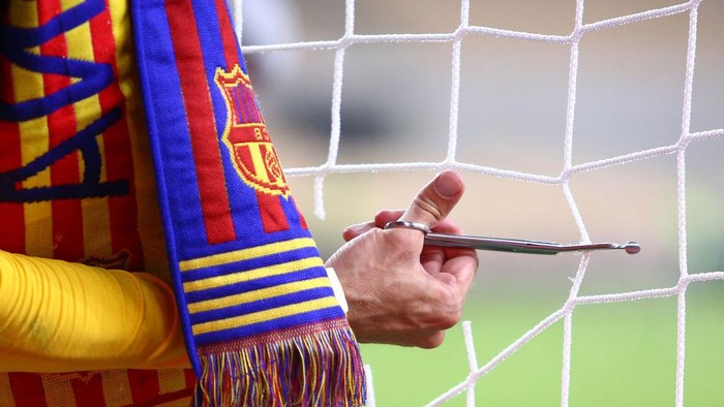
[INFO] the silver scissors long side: 17.5 cm
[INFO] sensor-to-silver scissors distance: 90.2 cm
